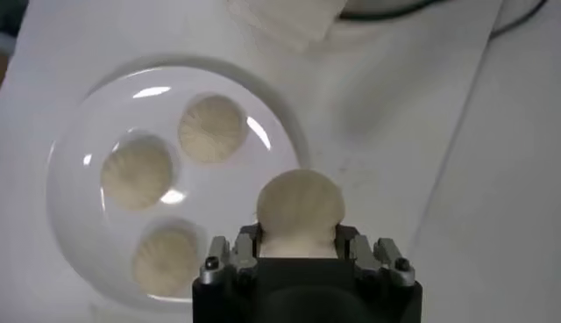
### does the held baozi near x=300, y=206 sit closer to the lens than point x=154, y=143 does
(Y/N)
Y

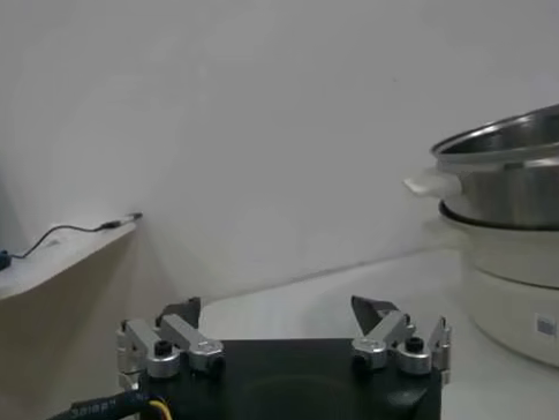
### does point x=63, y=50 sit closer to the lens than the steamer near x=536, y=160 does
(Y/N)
N

